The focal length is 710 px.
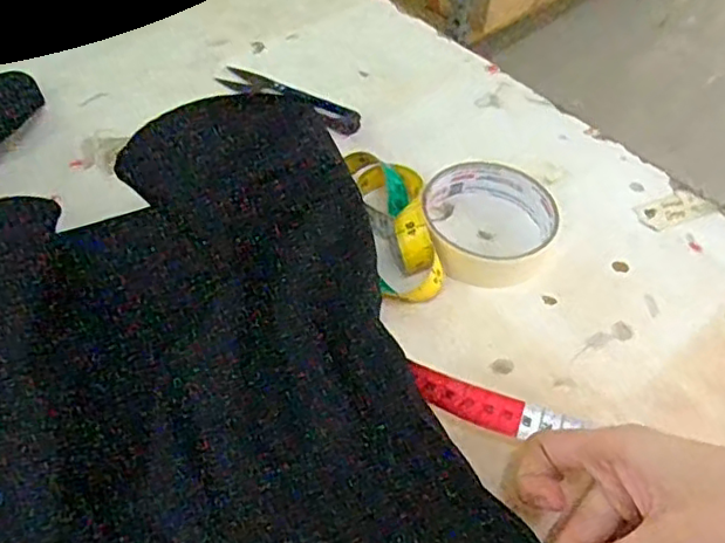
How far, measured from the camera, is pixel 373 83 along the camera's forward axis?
53.1cm

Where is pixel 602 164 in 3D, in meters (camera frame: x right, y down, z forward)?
(0.165, -0.074, 0.486)

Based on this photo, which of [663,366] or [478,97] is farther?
[478,97]

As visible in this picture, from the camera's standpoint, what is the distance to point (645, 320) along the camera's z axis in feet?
1.320

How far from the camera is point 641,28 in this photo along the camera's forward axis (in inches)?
81.91

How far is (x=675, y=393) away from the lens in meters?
0.373

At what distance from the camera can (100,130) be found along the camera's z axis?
18.60 inches

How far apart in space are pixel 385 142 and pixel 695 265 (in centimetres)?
21.4

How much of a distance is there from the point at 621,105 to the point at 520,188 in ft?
6.246

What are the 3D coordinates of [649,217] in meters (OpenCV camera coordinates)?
(0.185, -0.035, 0.457)

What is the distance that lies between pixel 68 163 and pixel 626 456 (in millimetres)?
373

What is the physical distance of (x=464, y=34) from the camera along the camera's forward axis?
5.243 ft

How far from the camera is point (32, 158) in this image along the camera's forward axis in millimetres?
458

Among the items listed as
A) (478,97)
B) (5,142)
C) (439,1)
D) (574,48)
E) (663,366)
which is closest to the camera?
(663,366)

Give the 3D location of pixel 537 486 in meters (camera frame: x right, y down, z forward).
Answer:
(0.075, 0.093, 0.304)

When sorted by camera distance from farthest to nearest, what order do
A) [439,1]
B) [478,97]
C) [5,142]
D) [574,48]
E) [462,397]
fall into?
[574,48] → [439,1] → [478,97] → [5,142] → [462,397]

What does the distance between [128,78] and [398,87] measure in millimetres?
201

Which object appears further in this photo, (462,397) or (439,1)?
(439,1)

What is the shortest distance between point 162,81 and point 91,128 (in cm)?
6.8

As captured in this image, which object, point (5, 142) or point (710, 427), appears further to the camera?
point (5, 142)

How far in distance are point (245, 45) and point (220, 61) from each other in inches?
1.07

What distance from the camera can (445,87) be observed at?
0.531 m

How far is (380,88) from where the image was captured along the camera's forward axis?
1.730 ft
